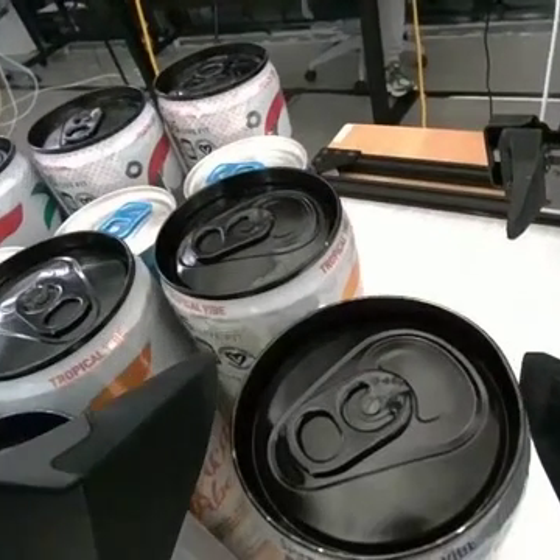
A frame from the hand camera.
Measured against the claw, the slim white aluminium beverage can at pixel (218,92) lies left.
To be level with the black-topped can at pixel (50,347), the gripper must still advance 0.02 meters.
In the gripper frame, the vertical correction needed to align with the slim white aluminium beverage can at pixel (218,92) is 0.06 meters up.
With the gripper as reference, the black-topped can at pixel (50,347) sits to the left.
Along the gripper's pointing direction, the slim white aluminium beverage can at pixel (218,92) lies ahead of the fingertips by 0.13 meters.
